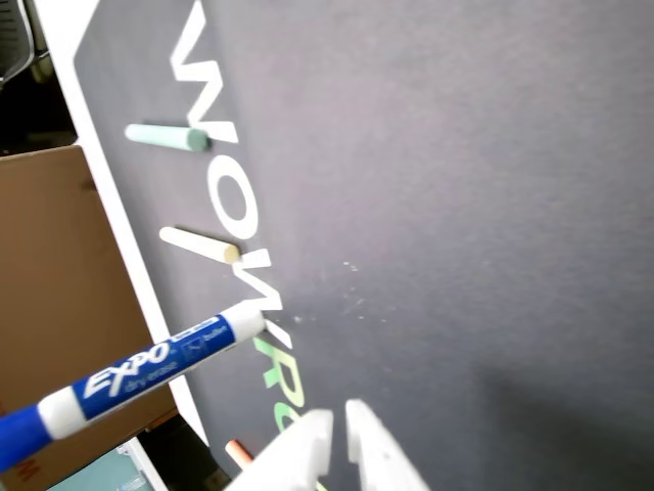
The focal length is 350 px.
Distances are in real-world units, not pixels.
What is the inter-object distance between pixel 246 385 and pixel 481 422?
0.552 ft

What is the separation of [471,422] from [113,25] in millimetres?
249

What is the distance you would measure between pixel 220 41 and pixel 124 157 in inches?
6.66

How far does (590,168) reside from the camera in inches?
2.48

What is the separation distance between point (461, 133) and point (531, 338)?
1.92 inches

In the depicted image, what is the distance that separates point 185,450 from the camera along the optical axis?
1994mm

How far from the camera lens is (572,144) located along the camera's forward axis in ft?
0.209

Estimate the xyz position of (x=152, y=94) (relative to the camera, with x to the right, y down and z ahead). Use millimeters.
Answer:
(-90, -81, 186)

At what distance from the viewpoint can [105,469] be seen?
1700mm

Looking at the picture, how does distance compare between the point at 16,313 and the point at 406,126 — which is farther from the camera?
the point at 16,313

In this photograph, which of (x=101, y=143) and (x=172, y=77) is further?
(x=101, y=143)

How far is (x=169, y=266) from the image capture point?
0.884ft

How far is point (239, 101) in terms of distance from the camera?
132 mm

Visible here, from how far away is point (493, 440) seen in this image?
0.099 m

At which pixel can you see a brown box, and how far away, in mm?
[51,307], 433 mm

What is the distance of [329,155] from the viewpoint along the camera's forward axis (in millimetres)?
108

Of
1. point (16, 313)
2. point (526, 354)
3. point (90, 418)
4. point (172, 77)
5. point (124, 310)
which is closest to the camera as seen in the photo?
point (526, 354)

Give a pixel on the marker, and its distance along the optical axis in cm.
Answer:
[153,363], 14.9 cm

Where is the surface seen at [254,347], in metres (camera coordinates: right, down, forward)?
(-0.040, 0.055, 0.201)
